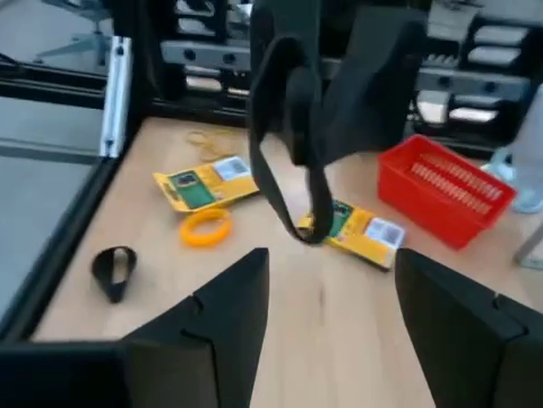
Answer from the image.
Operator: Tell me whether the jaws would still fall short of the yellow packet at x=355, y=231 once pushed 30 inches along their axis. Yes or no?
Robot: no
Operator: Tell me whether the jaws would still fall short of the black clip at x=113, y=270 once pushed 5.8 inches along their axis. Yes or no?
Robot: yes
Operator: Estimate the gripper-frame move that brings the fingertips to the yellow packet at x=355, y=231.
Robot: 4.9 centimeters to the right, then 12.2 centimeters down, then 28.4 centimeters forward
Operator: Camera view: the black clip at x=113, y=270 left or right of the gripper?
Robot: left
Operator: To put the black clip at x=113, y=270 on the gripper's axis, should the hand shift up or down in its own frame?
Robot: down
